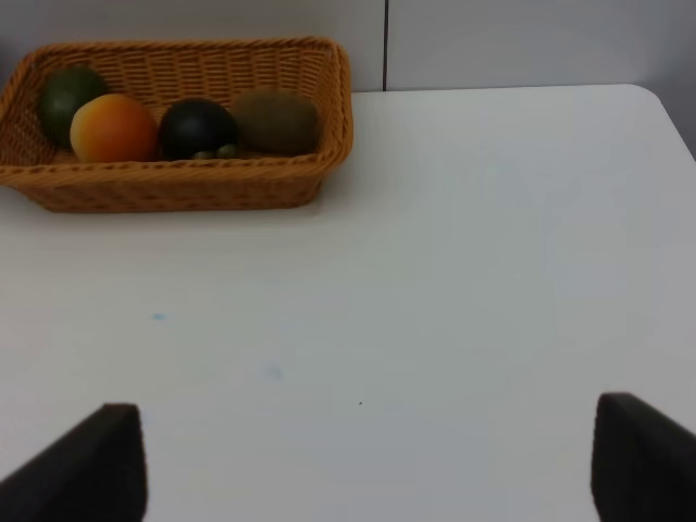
the orange basket at pixel column 174, row 179 separation from fingertips ... 402 millimeters
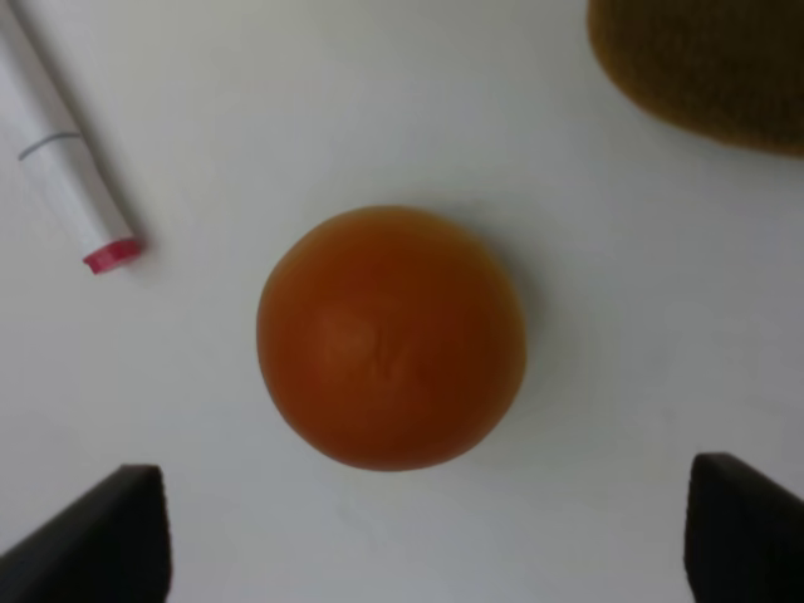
the orange-red fruit at pixel column 391, row 337 separation from fingertips ... 47 millimeters
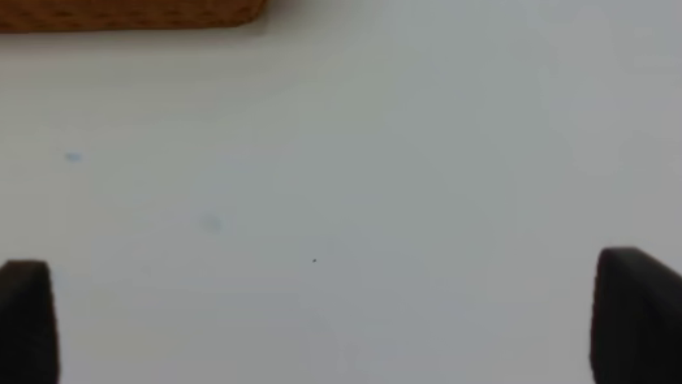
the light basket at pixel column 91, row 1 separation from fingertips ... 425 millimeters
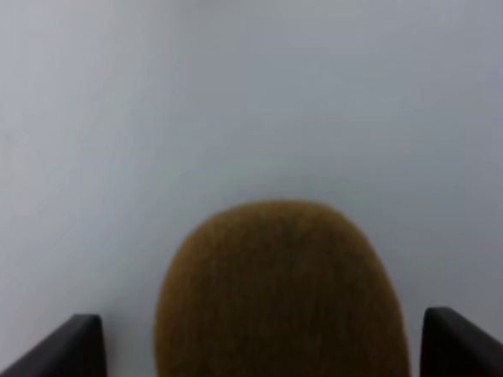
the kiwi at pixel column 272, row 290 separation from fingertips ... 23 millimeters
